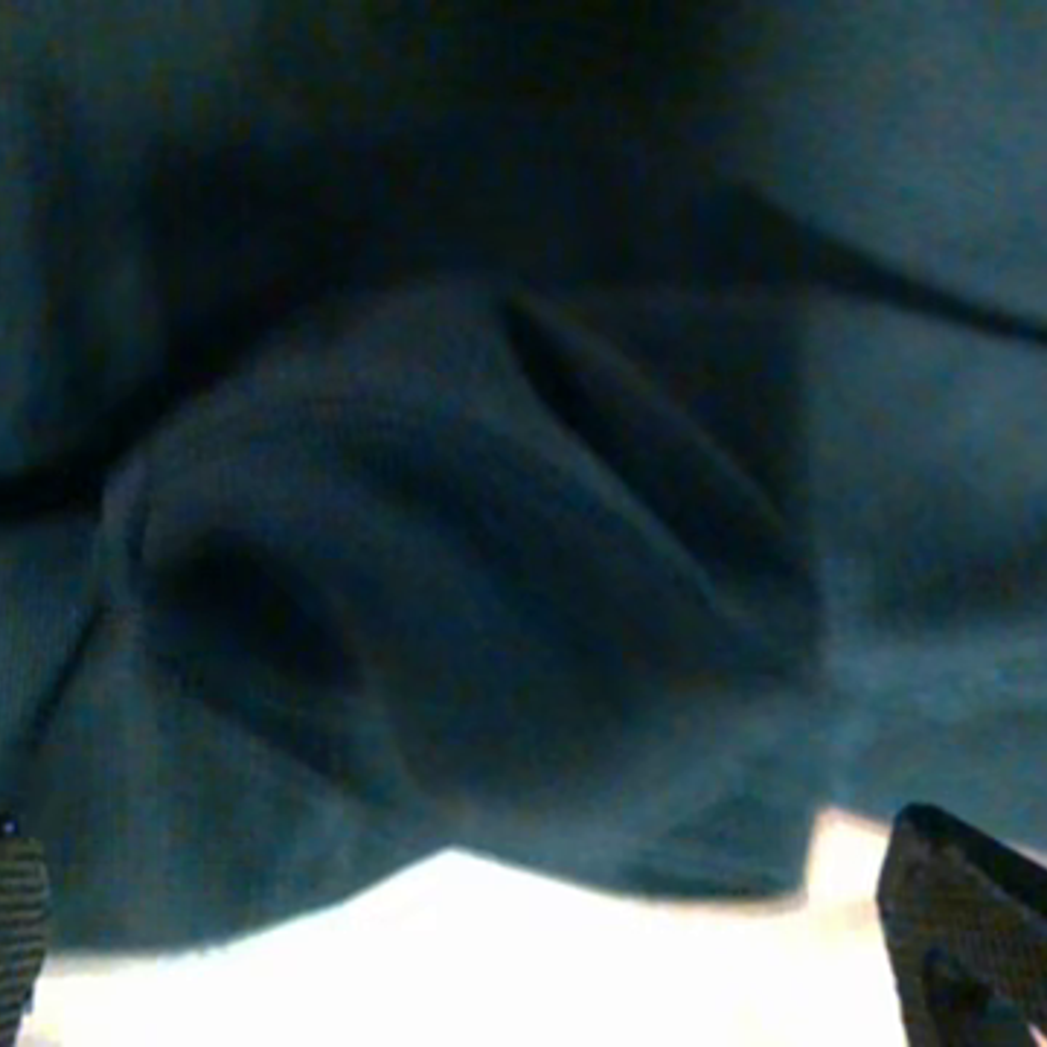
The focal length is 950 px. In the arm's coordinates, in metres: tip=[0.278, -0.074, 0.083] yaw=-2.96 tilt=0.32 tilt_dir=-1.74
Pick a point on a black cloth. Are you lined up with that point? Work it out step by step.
Black cloth: pixel (548, 434)
Going straight down, the gripper lands at: (388, 632)
Gap right in the picture ≈ 0.029 m
Gap up in the picture ≈ 0.037 m
Picture right, in the arm's axes = (cos(yaw), sin(yaw)) = (cos(-2.96), sin(-2.96)) = (-0.984, -0.181)
Picture up, in the arm's axes = (-sin(yaw), cos(yaw)) = (0.181, -0.984)
Move = gap right * picture right + gap up * picture up = 0.029 * (-0.984, -0.181) + 0.037 * (0.181, -0.984) = (-0.022, -0.042) m
New position = tip + move = (0.278, -0.074) + (-0.022, -0.042) = (0.256, -0.116) m
Length of the move = sqrt((-0.022)^2 + (-0.042)^2) = 0.047 m
Lined up (within 0.02 m)? 0.047 >= 0.02, so no
